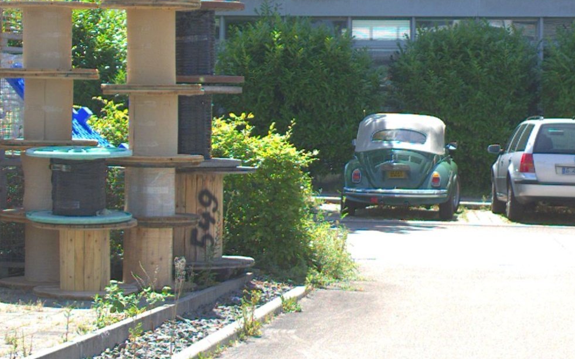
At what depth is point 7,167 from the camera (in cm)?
1663

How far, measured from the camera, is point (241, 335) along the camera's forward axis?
1358 centimetres

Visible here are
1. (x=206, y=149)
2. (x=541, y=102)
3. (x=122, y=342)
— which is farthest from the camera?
(x=541, y=102)

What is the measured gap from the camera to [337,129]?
3386 centimetres

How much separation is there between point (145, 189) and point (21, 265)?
63.0 inches

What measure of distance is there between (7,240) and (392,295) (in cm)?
328

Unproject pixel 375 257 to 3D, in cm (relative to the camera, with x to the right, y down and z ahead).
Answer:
(93, 82, 2115)

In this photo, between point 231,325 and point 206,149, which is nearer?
point 231,325

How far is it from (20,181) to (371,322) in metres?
3.45

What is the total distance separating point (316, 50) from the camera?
33953 mm

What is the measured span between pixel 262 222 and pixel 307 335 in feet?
13.3

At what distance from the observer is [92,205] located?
15013 millimetres

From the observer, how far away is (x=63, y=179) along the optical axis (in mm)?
15826

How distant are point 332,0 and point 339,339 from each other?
24119 millimetres

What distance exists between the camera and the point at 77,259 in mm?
15846

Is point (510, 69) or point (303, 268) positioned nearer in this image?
point (303, 268)

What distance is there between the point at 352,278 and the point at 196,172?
2740 millimetres

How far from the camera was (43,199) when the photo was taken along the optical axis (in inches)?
625

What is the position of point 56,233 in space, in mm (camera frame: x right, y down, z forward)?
(-1823, 426, 15888)

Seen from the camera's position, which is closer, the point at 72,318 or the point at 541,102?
the point at 72,318

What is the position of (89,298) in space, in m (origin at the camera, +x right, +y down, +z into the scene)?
(-1.47, 0.88, 14.98)

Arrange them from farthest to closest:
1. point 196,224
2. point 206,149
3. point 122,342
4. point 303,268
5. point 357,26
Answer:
point 357,26 → point 303,268 → point 206,149 → point 196,224 → point 122,342

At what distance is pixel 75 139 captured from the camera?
15805 millimetres
